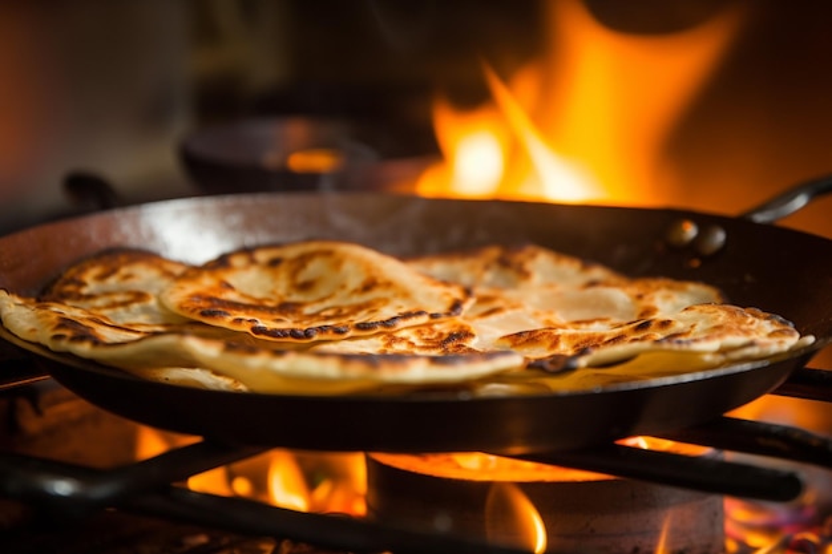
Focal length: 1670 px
Operator: Ignore everything else; how wide is the cast iron grate bar at pixel (679, 470) in centimetres?
Robot: 1.2
Operator: Report the depth value at the cast iron grate bar at pixel (679, 470). Use centimetres.
Robot: 61.7
